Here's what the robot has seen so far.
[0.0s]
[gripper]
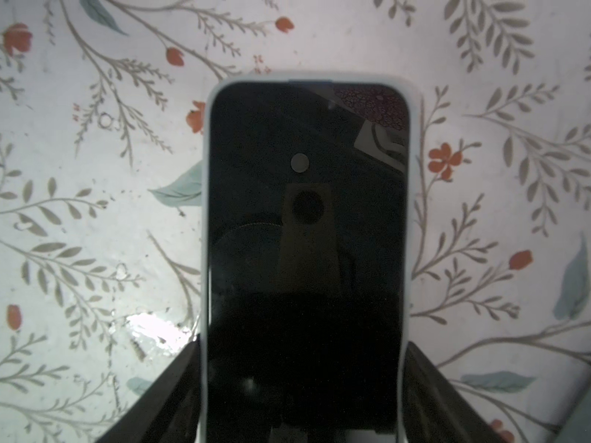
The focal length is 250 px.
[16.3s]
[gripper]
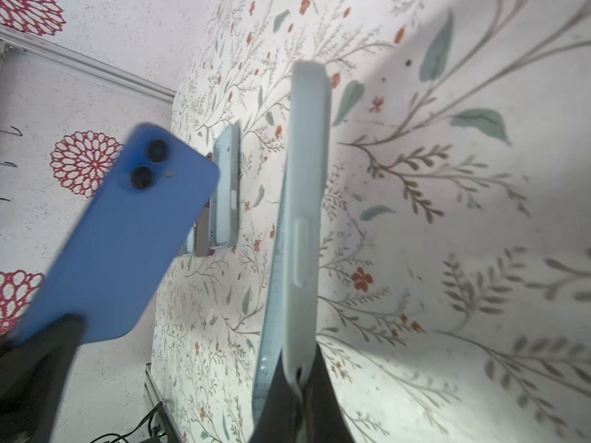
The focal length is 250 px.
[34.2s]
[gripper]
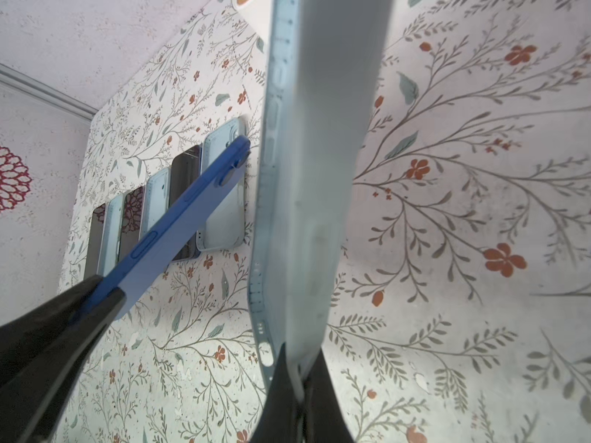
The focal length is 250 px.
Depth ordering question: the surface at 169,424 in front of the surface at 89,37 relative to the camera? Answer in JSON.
{"value": true}
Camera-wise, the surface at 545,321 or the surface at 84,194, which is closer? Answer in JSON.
{"value": "surface at 545,321"}
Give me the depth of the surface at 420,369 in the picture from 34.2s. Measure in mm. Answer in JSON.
{"value_mm": 161}
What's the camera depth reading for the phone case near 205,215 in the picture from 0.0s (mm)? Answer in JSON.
{"value_mm": 95}
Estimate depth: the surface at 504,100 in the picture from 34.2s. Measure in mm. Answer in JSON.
{"value_mm": 159}
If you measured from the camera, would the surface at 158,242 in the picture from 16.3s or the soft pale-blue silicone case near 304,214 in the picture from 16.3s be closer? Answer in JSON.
{"value": "soft pale-blue silicone case near 304,214 in the picture from 16.3s"}
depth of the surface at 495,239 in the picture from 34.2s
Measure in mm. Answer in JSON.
{"value_mm": 150}
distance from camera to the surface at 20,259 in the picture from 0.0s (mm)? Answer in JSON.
{"value_mm": 102}
